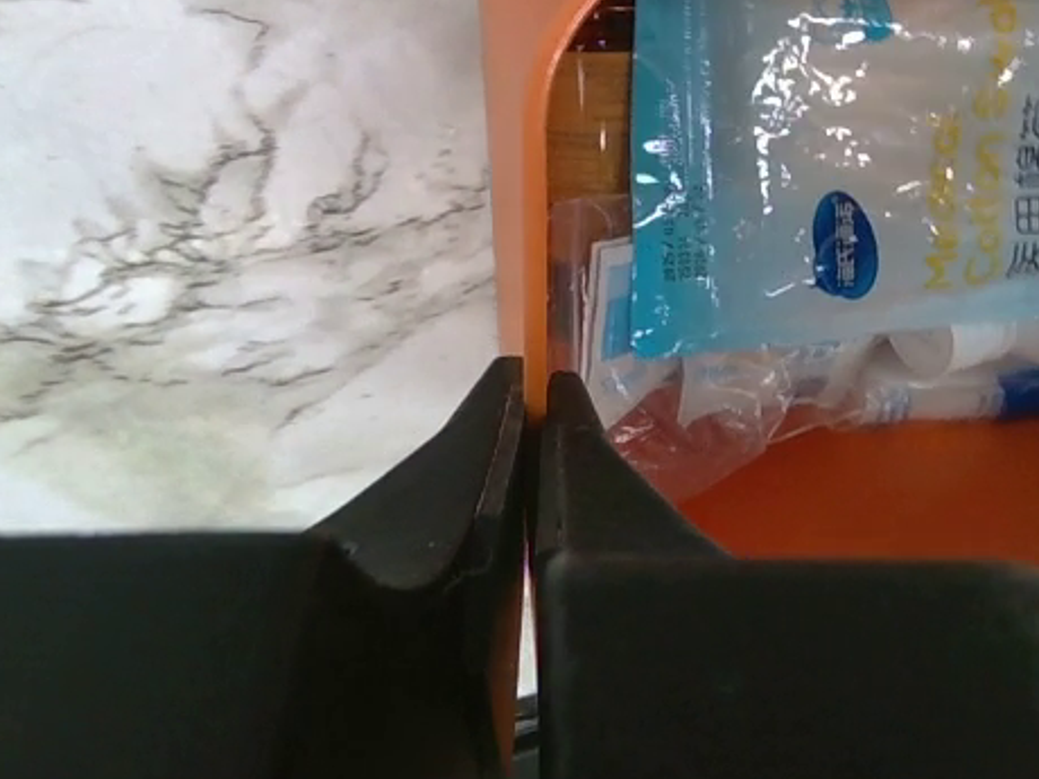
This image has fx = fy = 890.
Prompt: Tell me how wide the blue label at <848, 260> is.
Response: about 1.4 centimetres

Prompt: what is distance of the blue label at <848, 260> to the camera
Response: about 19.2 centimetres

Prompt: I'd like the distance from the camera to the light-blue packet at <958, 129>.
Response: about 18.7 centimetres

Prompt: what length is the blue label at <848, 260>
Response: about 2.3 centimetres

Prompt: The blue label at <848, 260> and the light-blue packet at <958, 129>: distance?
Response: about 3.6 centimetres

